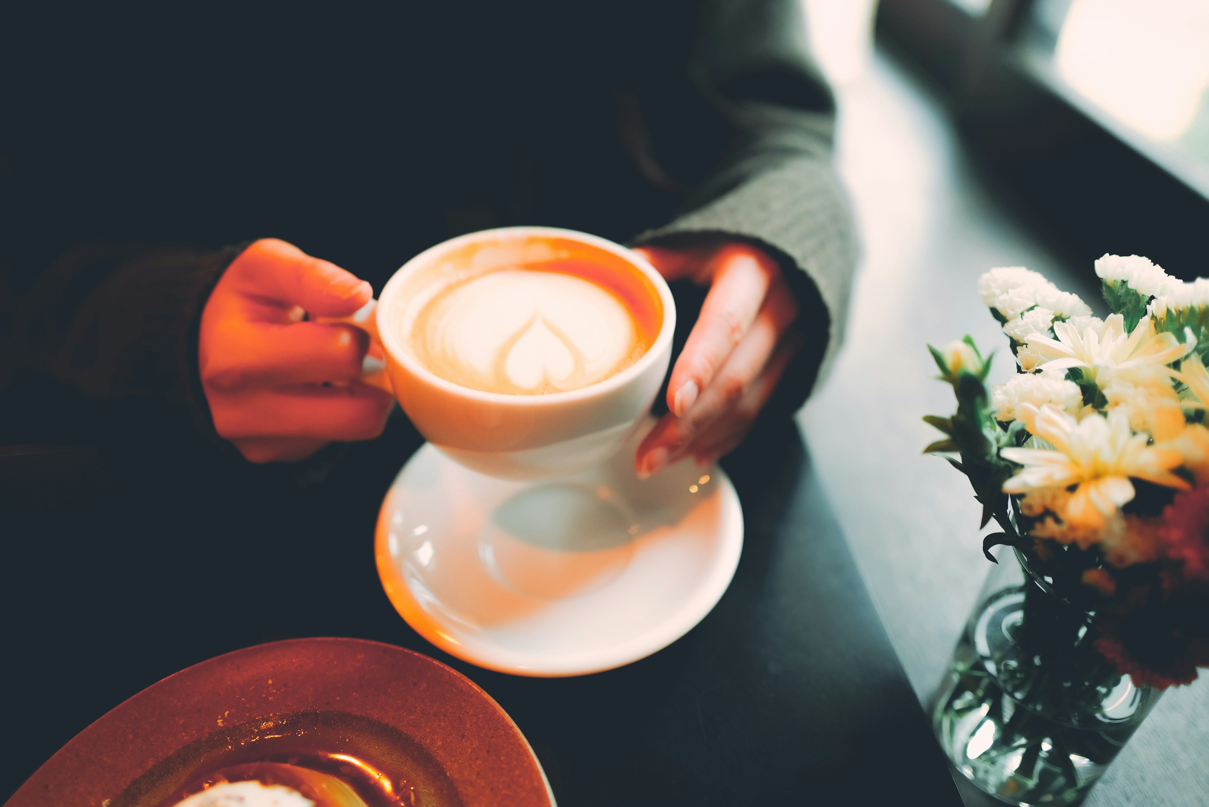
Euclidean distance the latte coffee @ (x=532, y=319) to point (x=263, y=125): 25.3 centimeters.
Euclidean the white ceramic cup @ (x=524, y=416)–the white saucer @ (x=556, y=560): 7.9 centimeters.
distance point (x=619, y=335) to point (x=893, y=521): 15.8 centimeters.
